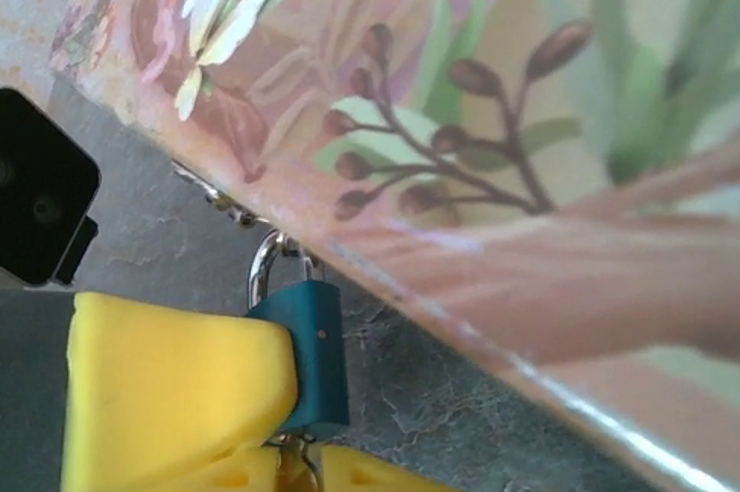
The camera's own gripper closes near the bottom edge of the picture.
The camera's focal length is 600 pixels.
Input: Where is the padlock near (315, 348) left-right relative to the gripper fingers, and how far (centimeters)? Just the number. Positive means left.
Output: -0.2
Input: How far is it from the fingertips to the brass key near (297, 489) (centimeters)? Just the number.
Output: 0.7
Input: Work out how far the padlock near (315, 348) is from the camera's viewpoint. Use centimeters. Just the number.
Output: 10.0
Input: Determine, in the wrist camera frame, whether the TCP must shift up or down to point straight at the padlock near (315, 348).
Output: up
